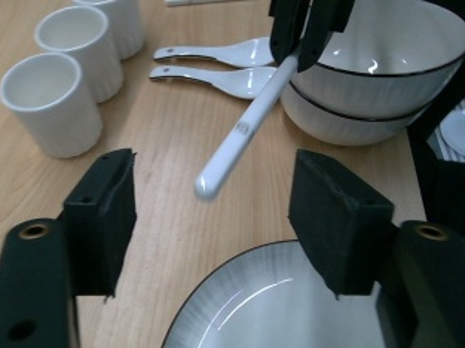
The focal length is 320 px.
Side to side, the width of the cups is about 5.7 centimetres.
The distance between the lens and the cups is 22.8 centimetres.
